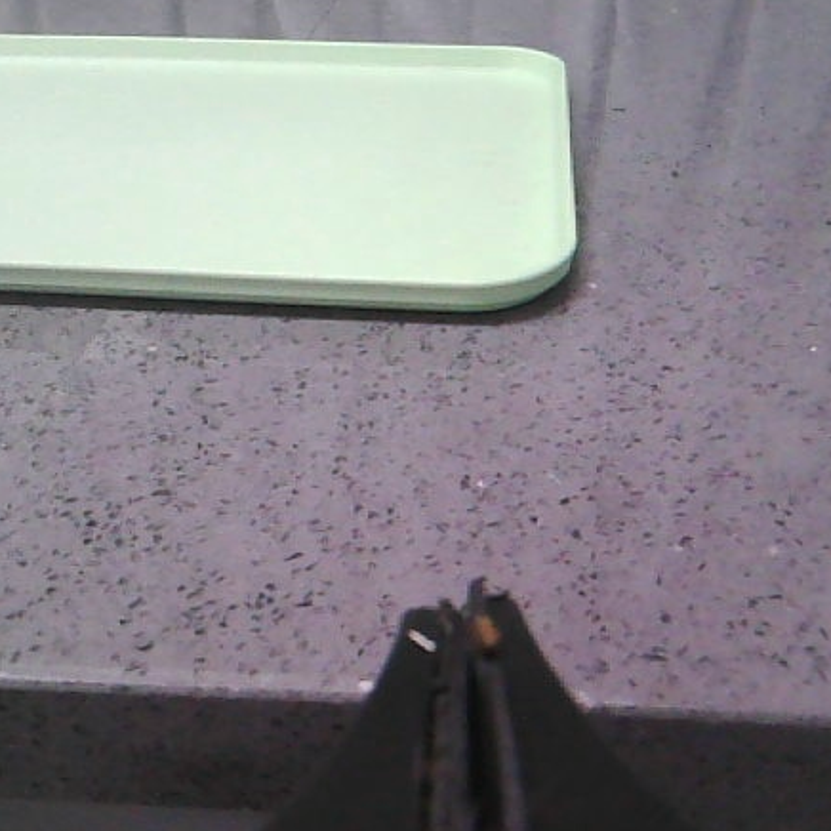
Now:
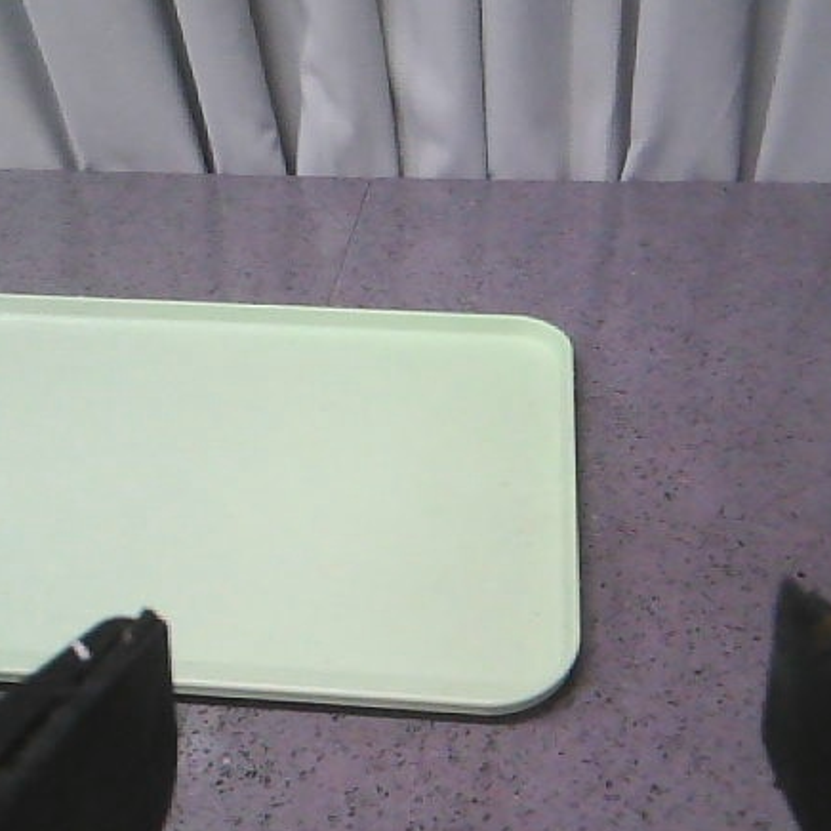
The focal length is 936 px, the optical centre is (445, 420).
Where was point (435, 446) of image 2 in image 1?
[411, 138]
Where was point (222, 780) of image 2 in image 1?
[145, 362]
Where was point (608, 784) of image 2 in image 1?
[611, 365]
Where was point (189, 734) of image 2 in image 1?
[109, 331]
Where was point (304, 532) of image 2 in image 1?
[257, 191]
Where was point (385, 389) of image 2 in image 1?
[356, 101]
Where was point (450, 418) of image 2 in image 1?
[429, 120]
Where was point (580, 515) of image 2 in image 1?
[575, 187]
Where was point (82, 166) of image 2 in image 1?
out of view
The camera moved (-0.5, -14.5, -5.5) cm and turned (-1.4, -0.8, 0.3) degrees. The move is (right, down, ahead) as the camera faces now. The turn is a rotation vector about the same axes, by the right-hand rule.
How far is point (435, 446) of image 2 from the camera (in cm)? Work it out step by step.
Same point in image 1: (411, 138)
Lens distortion: small
Corrected for the turn = (411, 138) rotated by (1.4, 0.8, -0.3) degrees = (422, 113)
Shift in y = 113 - 446 = -333 px
Pixels from centre = 113 - 420 = -307 px
Depth = (focal length * move down - pixels from centre * move ahead) / shift = (936 * (-14.5) - (-307) * (-5.5)) / (-333) = (-13572 - 1688.5) / (-333) = -15260.5 / (-333) = 45.8 cm
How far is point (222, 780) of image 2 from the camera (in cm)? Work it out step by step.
Same point in image 1: (145, 362)
Lens distortion: small
Corrected for the turn = (145, 362) rotated by (1.4, 0.8, -0.3) degrees = (158, 341)
Shift in y = 341 - 780 = -439 px
Pixels from centre = 341 - 420 = -79 px
Depth = (focal length * move down - pixels from centre * move ahead) / shift = (936 * (-14.5) - (-79) * (-5.5)) / (-439) = (-13572 - 434.5) / (-439) = -14006.5 / (-439) = 31.9 cm
